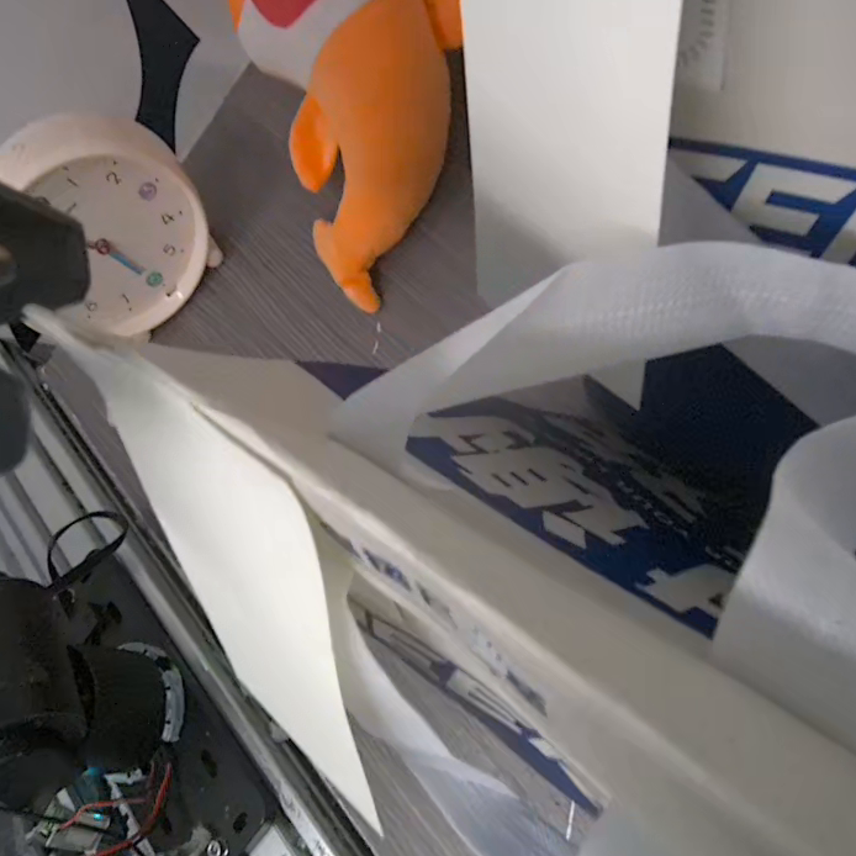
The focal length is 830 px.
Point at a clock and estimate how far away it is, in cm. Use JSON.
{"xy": [94, 164], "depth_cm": 44.2}
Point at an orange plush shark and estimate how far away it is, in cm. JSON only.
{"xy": [349, 25], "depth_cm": 42.2}
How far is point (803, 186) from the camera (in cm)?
19.0
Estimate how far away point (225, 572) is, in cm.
19.4
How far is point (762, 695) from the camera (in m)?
0.12
